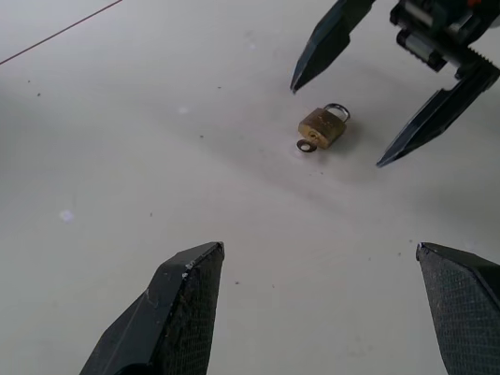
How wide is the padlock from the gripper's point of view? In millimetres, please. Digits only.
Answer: 24
